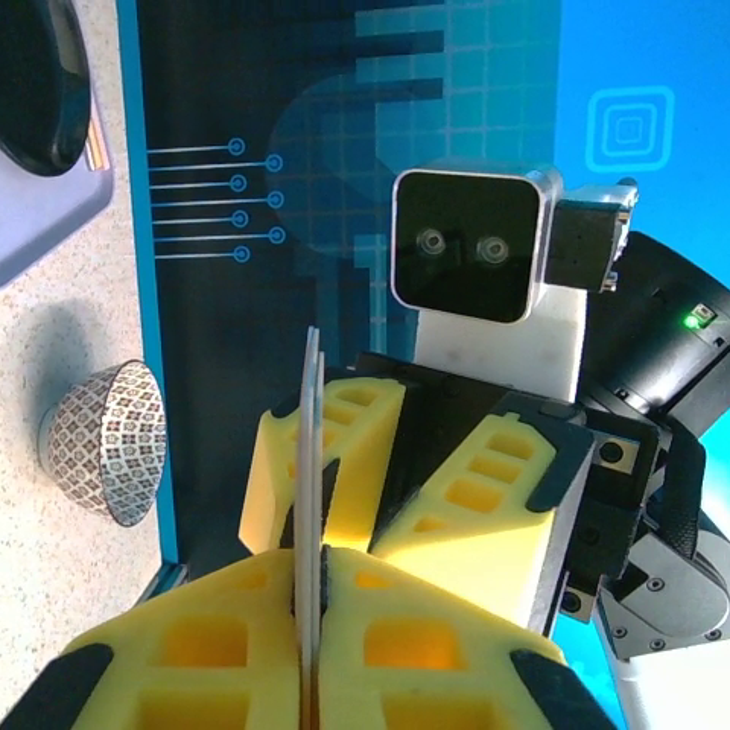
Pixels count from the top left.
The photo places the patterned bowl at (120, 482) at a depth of 44.2 cm.
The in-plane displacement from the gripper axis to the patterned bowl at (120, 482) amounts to 14.1 cm to the left and 20.7 cm down.
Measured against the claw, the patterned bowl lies left.
